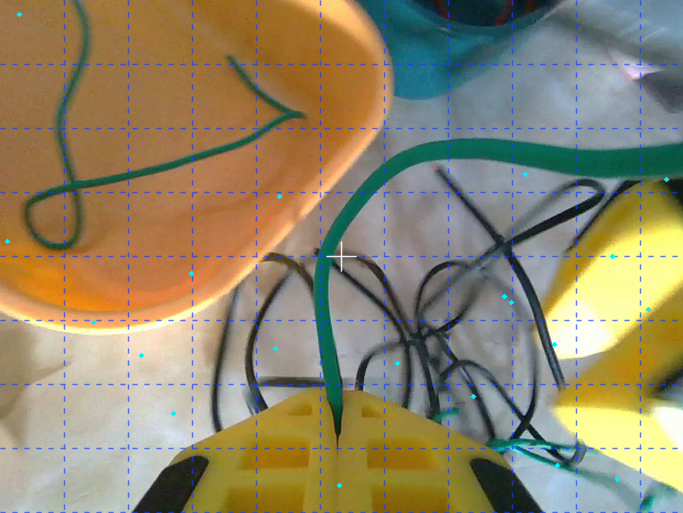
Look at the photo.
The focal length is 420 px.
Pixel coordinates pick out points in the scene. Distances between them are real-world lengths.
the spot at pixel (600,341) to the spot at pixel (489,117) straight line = 0.166 m
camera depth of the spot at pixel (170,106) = 0.203 m
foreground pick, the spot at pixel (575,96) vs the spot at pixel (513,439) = the spot at pixel (513,439)
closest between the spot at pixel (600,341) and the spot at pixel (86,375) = the spot at pixel (600,341)
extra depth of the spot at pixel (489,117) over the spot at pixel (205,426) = 0.089 m
